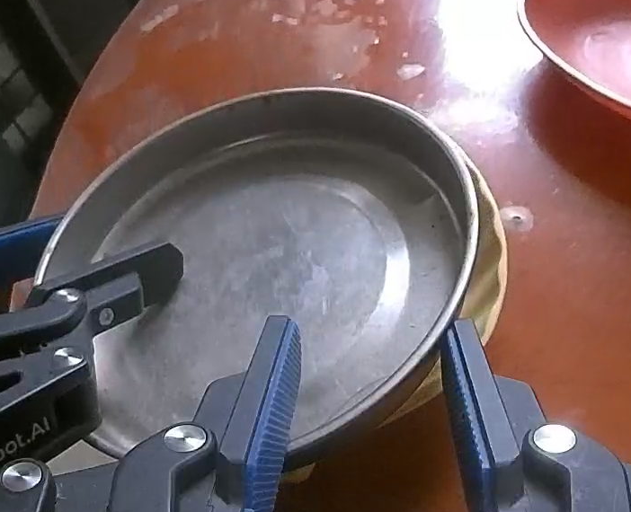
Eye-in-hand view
Query: The spot at (x=211, y=190) to the spot at (x=37, y=347), how far?
A: 4.7 cm B: 9.0 cm C: 17.5 cm D: 33.7 cm
Result: B
Query: The spot at (x=597, y=240) to the spot at (x=395, y=6), how far?
A: 29.4 cm B: 18.6 cm
Result: B
Query: The spot at (x=601, y=418) to the spot at (x=493, y=123), how far?
A: 13.0 cm B: 28.5 cm C: 5.9 cm D: 2.7 cm
Result: A
Query: Distance of the spot at (x=211, y=190) from the lens?
A: 71.4 cm B: 46.0 cm C: 29.6 cm D: 19.1 cm
Result: D
Query: In this picture, how far from the camera is the spot at (x=601, y=418)?
A: 7.6 cm B: 14.4 cm
Result: B
